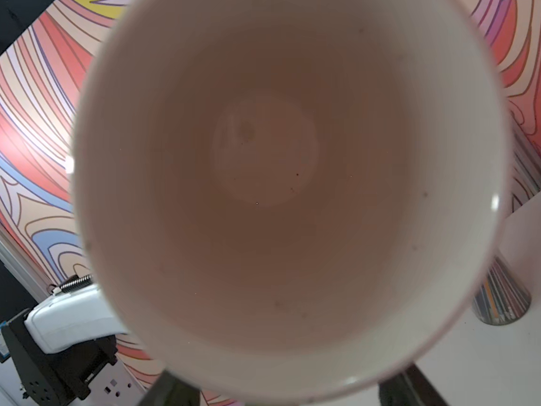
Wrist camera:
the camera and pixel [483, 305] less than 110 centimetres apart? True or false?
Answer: true
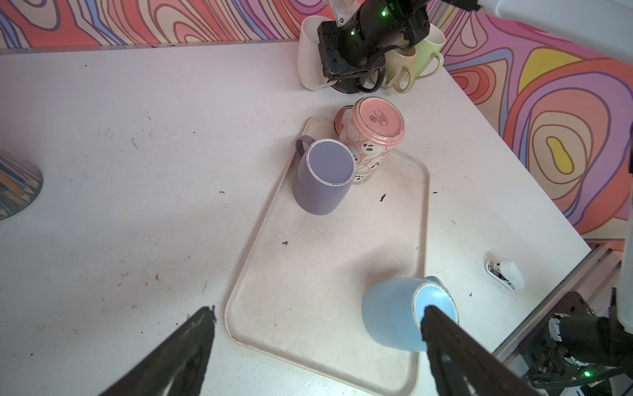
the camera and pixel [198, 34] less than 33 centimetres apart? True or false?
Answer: false
